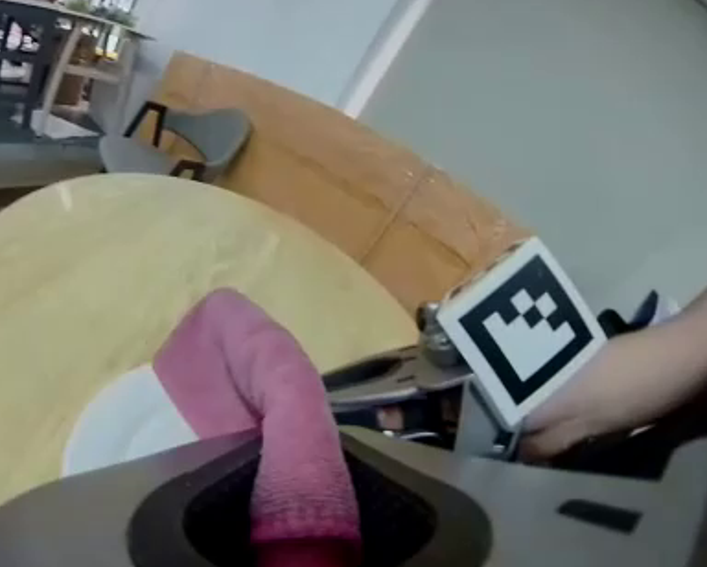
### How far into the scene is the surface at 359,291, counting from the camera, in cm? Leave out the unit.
47.3

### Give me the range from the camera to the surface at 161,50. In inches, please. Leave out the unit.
49.1

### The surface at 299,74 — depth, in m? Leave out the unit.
1.019

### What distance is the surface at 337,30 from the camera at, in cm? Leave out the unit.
92.3

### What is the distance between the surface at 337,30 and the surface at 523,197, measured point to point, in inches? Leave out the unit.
39.2

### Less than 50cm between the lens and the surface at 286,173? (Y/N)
N.

